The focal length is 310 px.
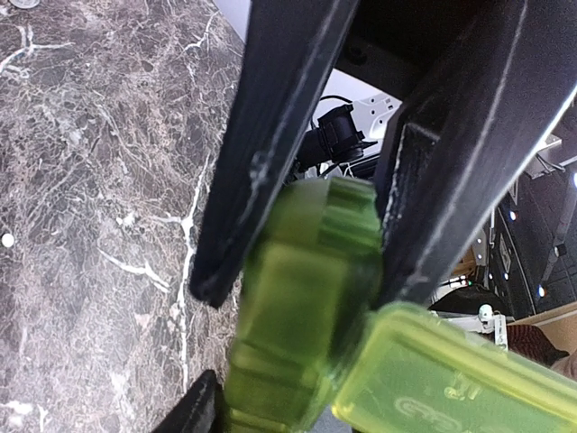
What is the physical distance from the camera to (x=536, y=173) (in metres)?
0.533

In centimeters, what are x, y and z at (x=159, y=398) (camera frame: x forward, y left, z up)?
(19.9, 9.4, -13.9)

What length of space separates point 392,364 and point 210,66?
1.465ft

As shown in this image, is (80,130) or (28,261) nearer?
(28,261)

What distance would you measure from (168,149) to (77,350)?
0.203m

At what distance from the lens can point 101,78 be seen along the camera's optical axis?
229 mm

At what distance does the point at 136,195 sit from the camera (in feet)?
0.793

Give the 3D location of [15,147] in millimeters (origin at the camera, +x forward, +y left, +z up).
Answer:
(152, 179, 47)

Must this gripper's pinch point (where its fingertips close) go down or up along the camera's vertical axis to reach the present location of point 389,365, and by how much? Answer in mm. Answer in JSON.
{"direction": "up", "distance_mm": 35}

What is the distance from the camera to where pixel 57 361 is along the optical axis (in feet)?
0.471

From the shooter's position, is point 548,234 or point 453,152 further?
point 548,234

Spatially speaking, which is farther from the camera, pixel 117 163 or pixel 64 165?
pixel 117 163

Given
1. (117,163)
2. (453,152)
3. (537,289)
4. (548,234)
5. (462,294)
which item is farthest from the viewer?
(537,289)

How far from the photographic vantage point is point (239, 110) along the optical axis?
3.8 cm

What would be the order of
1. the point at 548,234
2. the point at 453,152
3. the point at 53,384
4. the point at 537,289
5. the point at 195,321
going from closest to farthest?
the point at 453,152 < the point at 53,384 < the point at 195,321 < the point at 548,234 < the point at 537,289

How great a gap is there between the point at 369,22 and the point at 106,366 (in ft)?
0.773

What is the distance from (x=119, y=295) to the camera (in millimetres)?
202

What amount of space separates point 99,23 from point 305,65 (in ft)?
1.067

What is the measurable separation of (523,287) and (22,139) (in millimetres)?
6293

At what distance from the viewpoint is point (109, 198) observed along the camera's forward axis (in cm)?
21.6

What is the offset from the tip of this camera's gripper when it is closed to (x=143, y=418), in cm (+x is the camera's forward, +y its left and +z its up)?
(8.8, 10.4, -9.4)

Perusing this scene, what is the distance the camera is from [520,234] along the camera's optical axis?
4.356m

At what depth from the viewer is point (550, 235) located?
3.339 m

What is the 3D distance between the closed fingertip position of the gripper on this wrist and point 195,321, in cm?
18.9

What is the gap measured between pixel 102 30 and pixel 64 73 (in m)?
0.080

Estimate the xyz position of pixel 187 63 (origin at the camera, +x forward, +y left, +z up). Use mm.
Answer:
(352, 119, 198)

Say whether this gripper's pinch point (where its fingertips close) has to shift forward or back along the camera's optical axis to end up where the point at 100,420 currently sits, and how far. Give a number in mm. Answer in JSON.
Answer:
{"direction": "forward", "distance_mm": 59}
